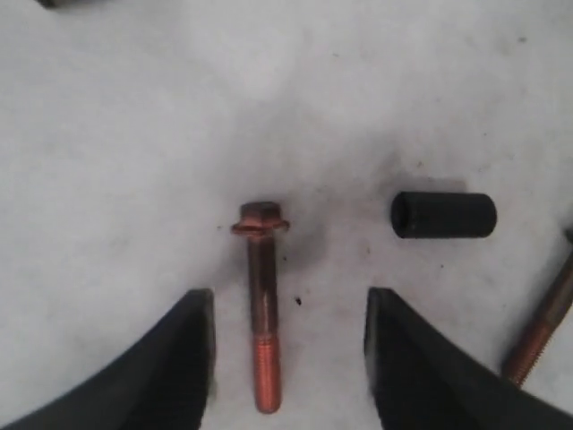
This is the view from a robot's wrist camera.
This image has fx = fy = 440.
Operator: Where along the depth axis is point (282, 88), counting from the camera?
A. 9.3 cm
B. 31.8 cm
C. 17.2 cm
Robot: C
Operator: Point (491, 281): less than 43 cm from camera?
A. No
B. Yes
Robot: B
Operator: Between point (340, 398) and point (46, 399), which is further from where the shot was taken?
A. point (340, 398)
B. point (46, 399)
Robot: A
Operator: Camera-to-point (542, 388) range?
A. 41.4 cm
B. 9.6 cm
C. 86.1 cm
D. 19.9 cm
Robot: D
Operator: How far is point (451, 130) from where the picture was taken?
A. 5.1 cm
B. 18.8 cm
C. 9.8 cm
D. 2.7 cm
Robot: B
Operator: Estimate the camera's range to point (507, 40).
A. 66.5 cm
B. 35.8 cm
C. 19.3 cm
Robot: C
